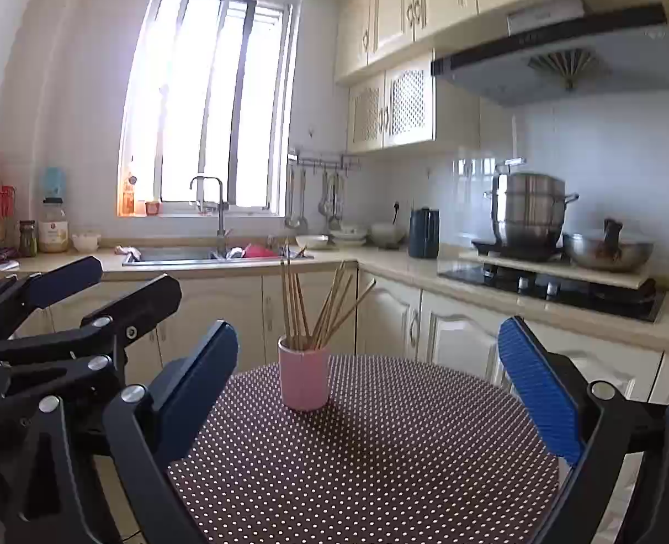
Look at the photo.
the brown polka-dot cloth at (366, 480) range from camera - 37.5 centimeters
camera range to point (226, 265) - 128.0 centimeters
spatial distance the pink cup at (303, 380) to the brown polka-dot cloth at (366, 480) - 19.7 centimeters
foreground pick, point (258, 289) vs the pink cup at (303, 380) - the pink cup at (303, 380)
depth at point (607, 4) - 56.9 centimeters
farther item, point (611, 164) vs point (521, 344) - point (611, 164)
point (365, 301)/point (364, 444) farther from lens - point (365, 301)
